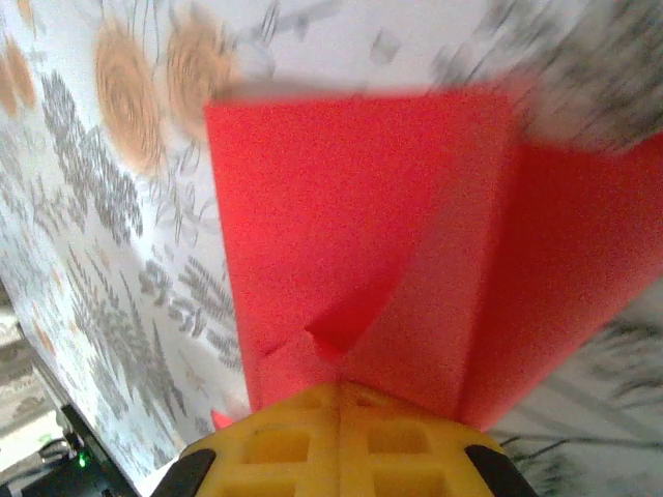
more remote of the surface at <39, 64> and the surface at <618, 114>: The surface at <39, 64>
the surface at <262, 337> distance to camera: 11.0 cm
est. distance the surface at <161, 430> to the surface at <262, 337>: 15.6 cm
sensor-to-surface at <604, 199> distance: 4.8 cm
proximity winner the surface at <290, 216> vs the surface at <161, 430>: The surface at <290, 216>
the surface at <270, 157> observed depth: 8.4 cm
